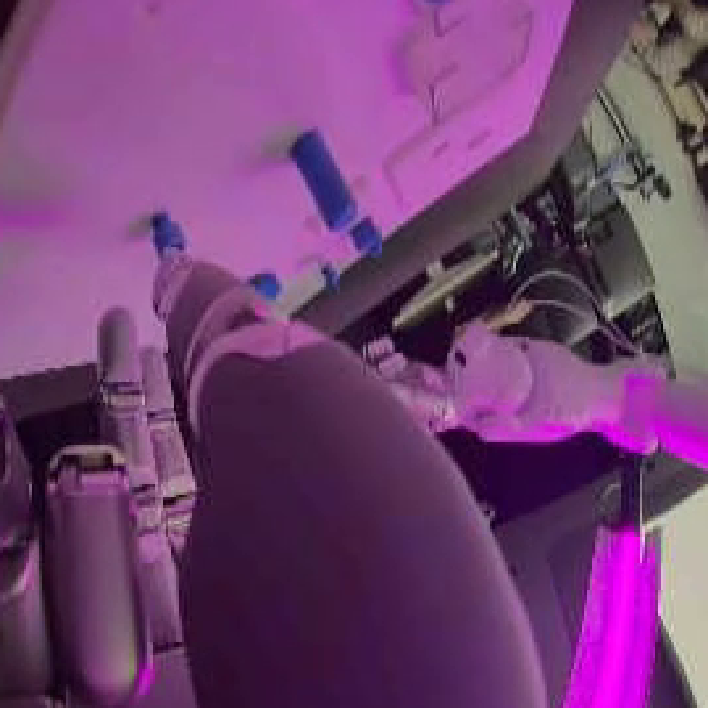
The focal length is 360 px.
At what distance from the camera does the surface at (277,43) appear? A rough figure will do.
It's roughly 112 mm from the lens.
For this image, determine the depth of the surface at (282,53). A rough figure will do.
Maybe 118 mm.
Which lies at the greater depth: the surface at (467,111) or the surface at (311,72)?
Looks like the surface at (467,111).
Camera distance of the surface at (290,43)? A rough figure will do.
116 mm, roughly.
Give me the range from the camera to the surface at (175,143). A rough figure will do.
It's about 116 mm away.
how far away is the surface at (151,96) from the camera in this shot
A rough figure will do.
93 mm.
Measure the surface at (277,43) to the surface at (311,72), straight line. A rough figure will do.
I get 25 mm.
